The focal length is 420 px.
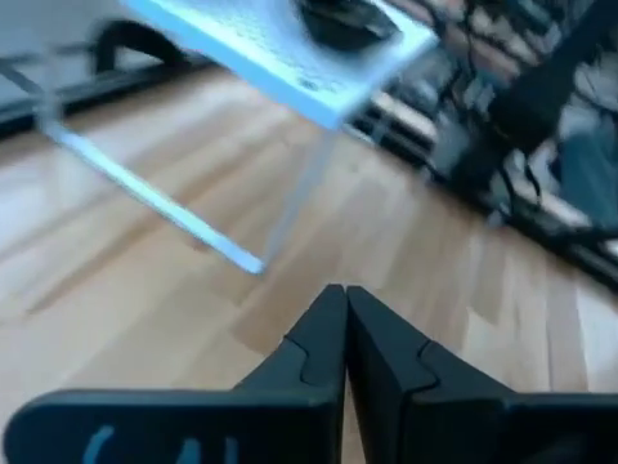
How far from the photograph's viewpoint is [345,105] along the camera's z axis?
0.245 metres

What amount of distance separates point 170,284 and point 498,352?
29.3 cm

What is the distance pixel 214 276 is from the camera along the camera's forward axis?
0.318 metres

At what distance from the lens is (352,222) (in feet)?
1.413

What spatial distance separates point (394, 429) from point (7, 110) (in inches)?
15.45

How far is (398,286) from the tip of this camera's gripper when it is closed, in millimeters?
290

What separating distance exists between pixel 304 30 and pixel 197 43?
93mm

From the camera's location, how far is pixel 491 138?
0.521 meters

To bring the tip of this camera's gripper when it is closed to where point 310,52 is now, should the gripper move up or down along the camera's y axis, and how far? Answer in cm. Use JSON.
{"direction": "up", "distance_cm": 14.2}

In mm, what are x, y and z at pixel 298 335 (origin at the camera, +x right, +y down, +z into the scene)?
(-2, 19, 75)

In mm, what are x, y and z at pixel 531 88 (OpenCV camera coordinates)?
(251, -163, 469)

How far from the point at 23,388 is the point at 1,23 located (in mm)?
2307

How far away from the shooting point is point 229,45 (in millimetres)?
243

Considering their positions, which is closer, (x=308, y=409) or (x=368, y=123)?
(x=308, y=409)

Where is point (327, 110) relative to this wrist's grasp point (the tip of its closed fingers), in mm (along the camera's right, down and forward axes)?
(0, -89, 127)

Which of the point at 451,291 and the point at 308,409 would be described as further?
the point at 451,291

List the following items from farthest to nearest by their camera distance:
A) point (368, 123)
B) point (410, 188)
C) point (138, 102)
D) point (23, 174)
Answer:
point (368, 123) > point (410, 188) > point (138, 102) > point (23, 174)

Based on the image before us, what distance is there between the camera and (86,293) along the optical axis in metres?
0.271

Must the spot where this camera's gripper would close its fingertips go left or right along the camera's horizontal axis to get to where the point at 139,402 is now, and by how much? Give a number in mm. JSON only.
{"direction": "left", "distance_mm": 25}

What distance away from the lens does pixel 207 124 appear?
1.496ft

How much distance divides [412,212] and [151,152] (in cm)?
29.1

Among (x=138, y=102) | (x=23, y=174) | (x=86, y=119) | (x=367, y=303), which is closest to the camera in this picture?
(x=367, y=303)

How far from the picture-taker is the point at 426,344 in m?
0.073

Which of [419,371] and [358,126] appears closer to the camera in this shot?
[419,371]

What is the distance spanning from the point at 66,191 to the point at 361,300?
0.305 metres

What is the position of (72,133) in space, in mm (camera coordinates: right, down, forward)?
(-207, -86, 366)

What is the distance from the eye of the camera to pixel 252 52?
247 mm
